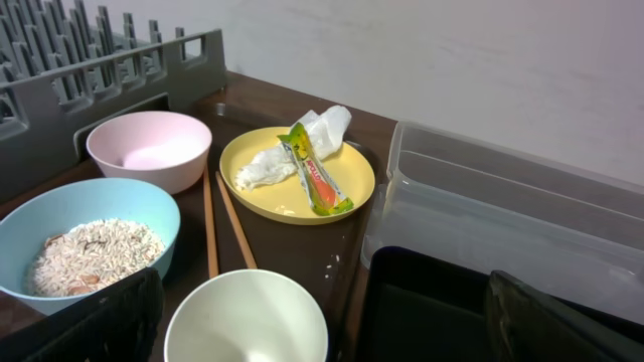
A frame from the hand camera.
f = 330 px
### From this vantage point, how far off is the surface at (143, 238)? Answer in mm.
About 278 mm.

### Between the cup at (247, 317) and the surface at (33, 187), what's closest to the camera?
The cup at (247, 317).

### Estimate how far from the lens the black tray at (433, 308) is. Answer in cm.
About 28.8 cm.

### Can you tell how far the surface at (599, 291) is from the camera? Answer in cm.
About 26.8 cm.

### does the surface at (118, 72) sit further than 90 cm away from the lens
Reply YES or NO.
NO.

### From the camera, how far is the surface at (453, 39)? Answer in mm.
About 506 mm.

